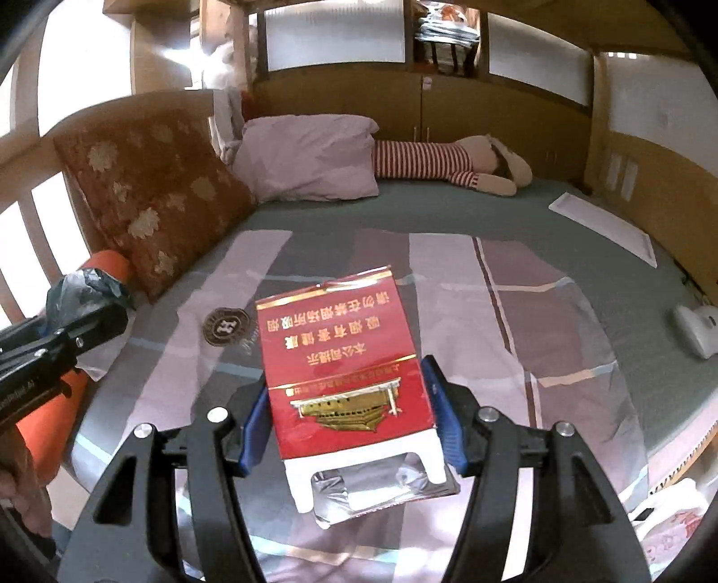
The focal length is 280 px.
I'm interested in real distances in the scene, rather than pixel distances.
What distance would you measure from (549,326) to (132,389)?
0.654m

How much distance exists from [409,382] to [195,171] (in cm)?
70.2

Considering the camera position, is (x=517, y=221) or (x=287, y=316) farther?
(x=517, y=221)

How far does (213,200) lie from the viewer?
0.575 m

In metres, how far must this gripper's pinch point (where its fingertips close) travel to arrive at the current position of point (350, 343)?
0.036

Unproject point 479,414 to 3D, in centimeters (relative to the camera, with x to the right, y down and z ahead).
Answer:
(3.8, 3.8, 7.4)

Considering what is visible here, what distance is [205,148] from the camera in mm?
617

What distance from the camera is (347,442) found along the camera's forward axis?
0.272 feet

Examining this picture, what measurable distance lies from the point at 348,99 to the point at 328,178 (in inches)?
25.58

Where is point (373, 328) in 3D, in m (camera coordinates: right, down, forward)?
(0.007, 0.013, 0.100)

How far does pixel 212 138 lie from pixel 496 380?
1173mm

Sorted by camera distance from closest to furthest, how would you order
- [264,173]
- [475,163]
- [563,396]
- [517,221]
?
1. [563,396]
2. [517,221]
3. [264,173]
4. [475,163]

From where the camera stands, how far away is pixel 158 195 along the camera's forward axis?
457 mm

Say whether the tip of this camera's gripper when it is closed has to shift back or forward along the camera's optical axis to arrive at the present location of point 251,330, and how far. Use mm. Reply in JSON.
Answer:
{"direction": "forward", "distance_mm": 261}

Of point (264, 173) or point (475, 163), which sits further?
point (475, 163)

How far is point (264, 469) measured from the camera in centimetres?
23.0

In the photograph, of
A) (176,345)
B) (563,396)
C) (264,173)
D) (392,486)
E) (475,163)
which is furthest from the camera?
(475,163)

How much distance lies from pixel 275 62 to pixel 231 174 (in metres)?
0.918

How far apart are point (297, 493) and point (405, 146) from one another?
3.557ft

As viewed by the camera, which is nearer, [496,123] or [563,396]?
[563,396]

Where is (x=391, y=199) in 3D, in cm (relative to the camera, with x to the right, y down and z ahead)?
(10.9, -28.0, 80.0)

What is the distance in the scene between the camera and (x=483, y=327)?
1.241ft

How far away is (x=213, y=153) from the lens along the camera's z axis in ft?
2.139

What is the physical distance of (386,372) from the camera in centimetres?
9.3

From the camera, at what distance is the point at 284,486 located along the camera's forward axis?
21.7cm

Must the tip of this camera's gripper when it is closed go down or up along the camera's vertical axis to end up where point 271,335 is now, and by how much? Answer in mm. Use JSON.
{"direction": "up", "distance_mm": 20}

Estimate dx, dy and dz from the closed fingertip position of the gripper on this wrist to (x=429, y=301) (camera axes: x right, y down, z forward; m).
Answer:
(0.117, -0.022, 0.301)
